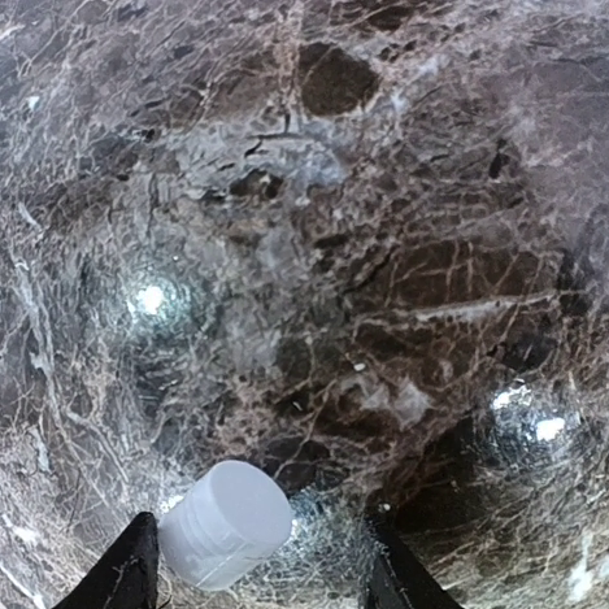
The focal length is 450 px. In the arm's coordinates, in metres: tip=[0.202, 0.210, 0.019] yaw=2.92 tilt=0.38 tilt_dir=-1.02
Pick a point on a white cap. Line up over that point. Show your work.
White cap: pixel (231, 521)
Spot straight below the gripper: (256, 533)
Gap right in the picture ≈ -0.001 m
Gap up in the picture ≈ 0.011 m
Picture right, in the arm's axes = (cos(yaw), sin(yaw)) = (cos(2.92), sin(2.92)) = (-0.976, 0.220)
Picture up, in the arm's axes = (-sin(yaw), cos(yaw)) = (-0.220, -0.976)
Move = gap right · picture right + gap up · picture up = -0.001 · (-0.976, 0.220) + 0.011 · (-0.220, -0.976) = (-0.001, -0.011) m
New position = tip + move = (0.202, 0.210) + (-0.001, -0.011) = (0.201, 0.199) m
Distance to move = √((-0.001)² + (-0.011)²) = 0.011 m
Lined up already (within 0.02 m)? 0.011 < 0.02, so yes
